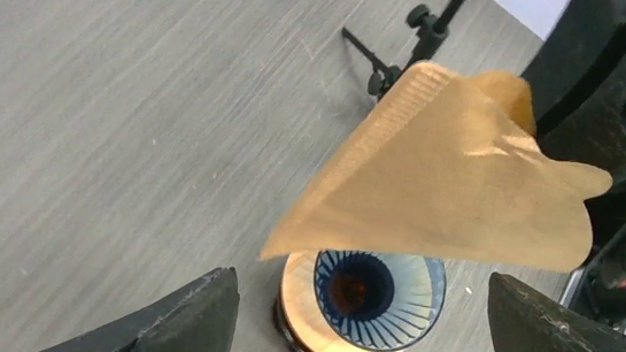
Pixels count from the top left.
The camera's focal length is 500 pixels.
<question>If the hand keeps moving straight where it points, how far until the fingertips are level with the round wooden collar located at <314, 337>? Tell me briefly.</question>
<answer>Still 0.088 metres.</answer>
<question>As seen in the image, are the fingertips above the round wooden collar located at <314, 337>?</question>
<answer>Yes.</answer>
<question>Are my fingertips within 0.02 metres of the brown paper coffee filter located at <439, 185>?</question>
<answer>no</answer>
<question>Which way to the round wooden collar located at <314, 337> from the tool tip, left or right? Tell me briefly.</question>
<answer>Looks like left.</answer>
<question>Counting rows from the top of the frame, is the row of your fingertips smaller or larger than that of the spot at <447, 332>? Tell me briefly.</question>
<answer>The row number is smaller for the fingertips.</answer>
